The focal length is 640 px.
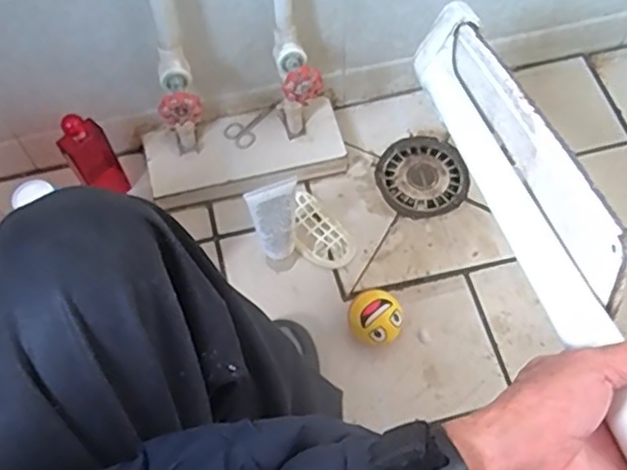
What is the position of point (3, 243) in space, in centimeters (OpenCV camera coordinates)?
(-16.5, 0.4, 34.5)

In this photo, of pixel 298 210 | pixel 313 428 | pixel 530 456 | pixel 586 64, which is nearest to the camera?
pixel 530 456

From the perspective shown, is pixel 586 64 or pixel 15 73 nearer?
pixel 15 73

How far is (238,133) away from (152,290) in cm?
55.8

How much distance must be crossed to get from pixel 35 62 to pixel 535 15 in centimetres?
65.3

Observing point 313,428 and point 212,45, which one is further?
point 212,45

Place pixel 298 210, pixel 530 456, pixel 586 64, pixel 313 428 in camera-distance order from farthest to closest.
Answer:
pixel 586 64 > pixel 298 210 > pixel 313 428 > pixel 530 456

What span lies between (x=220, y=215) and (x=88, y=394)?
1.809ft

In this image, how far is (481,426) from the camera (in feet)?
1.009

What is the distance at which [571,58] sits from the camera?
3.170ft

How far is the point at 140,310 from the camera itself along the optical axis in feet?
1.133

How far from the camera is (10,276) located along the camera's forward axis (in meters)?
0.332

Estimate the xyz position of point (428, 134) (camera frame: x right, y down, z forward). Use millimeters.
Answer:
(168, -146, 932)

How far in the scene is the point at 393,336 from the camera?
0.746 m

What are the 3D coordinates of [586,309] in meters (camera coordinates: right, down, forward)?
(0.196, 0.053, 0.459)

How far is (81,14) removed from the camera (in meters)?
0.694

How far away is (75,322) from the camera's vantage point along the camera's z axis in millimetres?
326

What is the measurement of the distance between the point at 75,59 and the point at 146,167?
6.77 inches

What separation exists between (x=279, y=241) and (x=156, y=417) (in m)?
0.425

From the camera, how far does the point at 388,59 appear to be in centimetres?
88.4

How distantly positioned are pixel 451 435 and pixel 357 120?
0.679 m

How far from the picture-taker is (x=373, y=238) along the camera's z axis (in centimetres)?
85.3
